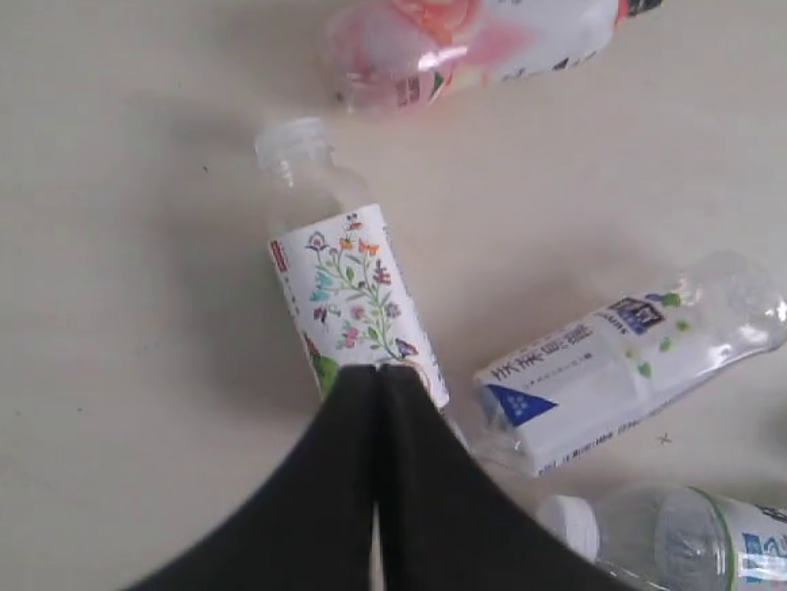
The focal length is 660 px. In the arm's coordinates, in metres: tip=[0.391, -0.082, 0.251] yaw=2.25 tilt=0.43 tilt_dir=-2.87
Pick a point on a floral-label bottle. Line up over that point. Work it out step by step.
Floral-label bottle: at (345, 280)
Where the gripper would land: (302, 314)
Gap right in the picture ≈ 0.021 m
Gap up in the picture ≈ 0.016 m
Picture right, in the arm's axes = (cos(yaw), sin(yaw)) = (cos(2.25), sin(2.25)) = (-0.628, 0.778)
Picture up, in the arm's axes = (-sin(yaw), cos(yaw)) = (-0.778, -0.628)
Move = gap right × picture right + gap up × picture up = 0.021 × (-0.628, 0.778) + 0.016 × (-0.778, -0.628) = (-0.026, 0.006) m
Target = tip + move = (0.391, -0.082) + (-0.026, 0.006) = (0.365, -0.076) m
Length of the move = √((-0.026)² + 0.006²) = 0.027 m
Lined up before the move (within 0.02 m)? 0.027 ≥ 0.02, so no
